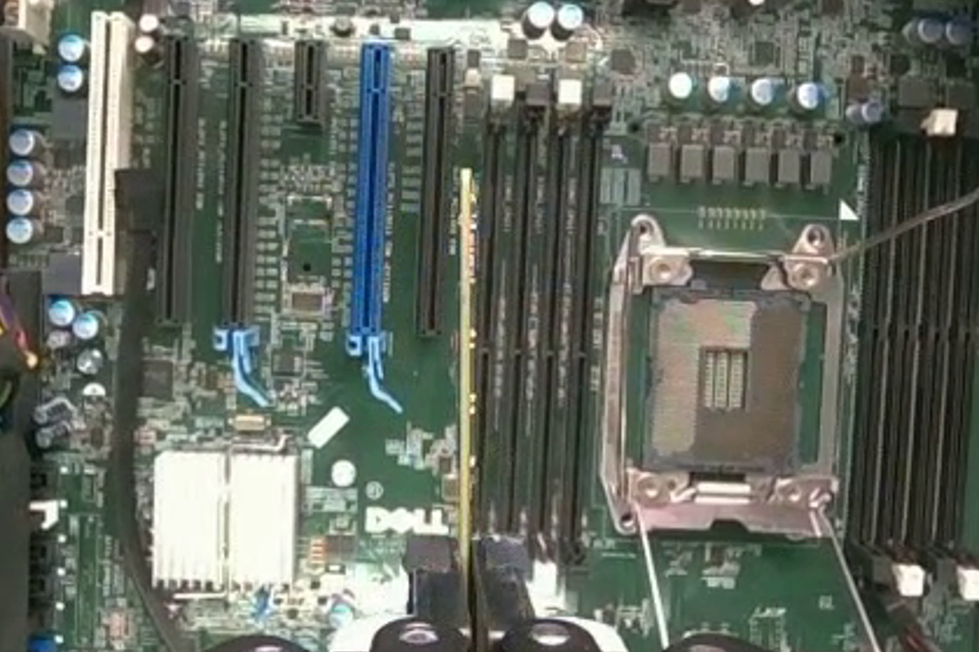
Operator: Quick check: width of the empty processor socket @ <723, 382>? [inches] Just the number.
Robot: 3.1
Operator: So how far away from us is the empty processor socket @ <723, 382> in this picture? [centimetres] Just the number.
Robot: 29.6
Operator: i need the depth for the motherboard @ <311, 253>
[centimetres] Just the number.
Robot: 29.4
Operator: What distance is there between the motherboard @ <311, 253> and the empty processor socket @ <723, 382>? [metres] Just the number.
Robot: 0.139
